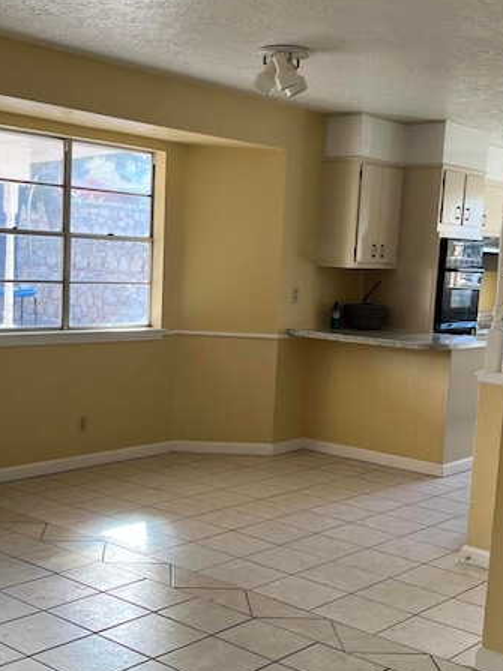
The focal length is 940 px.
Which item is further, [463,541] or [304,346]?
[304,346]

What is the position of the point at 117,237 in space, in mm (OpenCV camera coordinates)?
(-884, -641, 6183)

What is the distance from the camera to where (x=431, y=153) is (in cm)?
671

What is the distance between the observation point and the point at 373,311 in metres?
6.83

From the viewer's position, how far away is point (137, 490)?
5.45 meters

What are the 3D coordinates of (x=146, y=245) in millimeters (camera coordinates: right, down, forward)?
(-721, -613, 6415)

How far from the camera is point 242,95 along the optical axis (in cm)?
606

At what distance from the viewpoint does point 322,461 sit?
653cm

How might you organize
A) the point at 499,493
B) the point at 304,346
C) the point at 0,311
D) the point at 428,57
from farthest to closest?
the point at 304,346 > the point at 0,311 > the point at 428,57 > the point at 499,493

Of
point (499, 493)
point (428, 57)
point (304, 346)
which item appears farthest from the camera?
point (304, 346)

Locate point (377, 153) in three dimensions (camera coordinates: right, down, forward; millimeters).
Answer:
(876, -1263, 6650)

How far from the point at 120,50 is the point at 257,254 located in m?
1.99

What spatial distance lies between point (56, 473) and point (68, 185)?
179 centimetres

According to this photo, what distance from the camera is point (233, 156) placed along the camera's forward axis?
21.2ft

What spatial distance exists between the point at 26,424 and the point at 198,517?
1.34 meters

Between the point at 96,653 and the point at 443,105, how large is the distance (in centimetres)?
414

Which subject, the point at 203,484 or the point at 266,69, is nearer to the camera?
the point at 266,69

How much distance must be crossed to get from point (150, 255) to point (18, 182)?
1.18 meters

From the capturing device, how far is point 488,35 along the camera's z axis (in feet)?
13.5

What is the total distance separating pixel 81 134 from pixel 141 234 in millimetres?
870

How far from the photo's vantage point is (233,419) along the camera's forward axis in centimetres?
660

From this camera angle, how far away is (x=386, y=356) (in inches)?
255

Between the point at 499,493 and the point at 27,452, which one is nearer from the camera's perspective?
the point at 499,493
